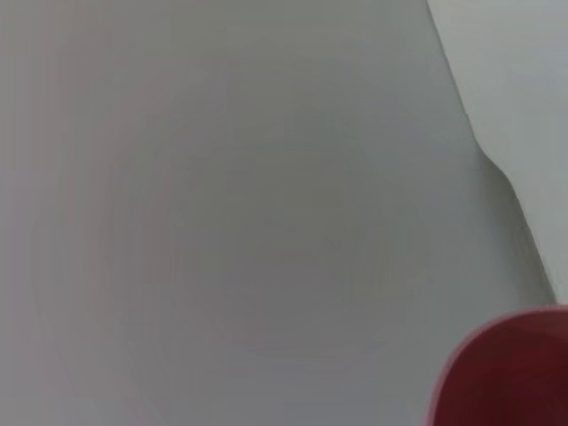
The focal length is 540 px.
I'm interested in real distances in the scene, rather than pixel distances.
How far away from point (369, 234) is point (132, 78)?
237 millimetres

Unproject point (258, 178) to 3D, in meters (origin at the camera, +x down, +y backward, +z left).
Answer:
(-0.030, -0.446, 0.016)

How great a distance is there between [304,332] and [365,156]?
163 mm

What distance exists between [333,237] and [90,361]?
20.4 cm

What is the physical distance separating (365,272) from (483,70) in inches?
8.01

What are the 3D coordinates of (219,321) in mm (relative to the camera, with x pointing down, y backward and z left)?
(79, -401, 43)

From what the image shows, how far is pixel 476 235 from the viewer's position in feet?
1.548

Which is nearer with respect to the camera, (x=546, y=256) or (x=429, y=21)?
(x=546, y=256)

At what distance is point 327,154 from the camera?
18.27 inches

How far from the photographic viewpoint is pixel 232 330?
1.313 ft

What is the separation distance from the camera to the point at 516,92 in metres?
0.433

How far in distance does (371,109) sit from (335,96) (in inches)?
1.39

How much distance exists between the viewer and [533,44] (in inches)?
16.04

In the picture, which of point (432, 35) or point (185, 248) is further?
point (432, 35)

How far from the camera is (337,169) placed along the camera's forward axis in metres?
0.462

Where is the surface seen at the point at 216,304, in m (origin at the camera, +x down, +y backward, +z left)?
(0.067, -0.406, 0.046)

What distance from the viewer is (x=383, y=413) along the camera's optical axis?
0.403 m

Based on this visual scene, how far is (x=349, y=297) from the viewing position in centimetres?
42.7

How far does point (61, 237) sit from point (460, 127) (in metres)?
0.358

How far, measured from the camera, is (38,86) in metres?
0.436
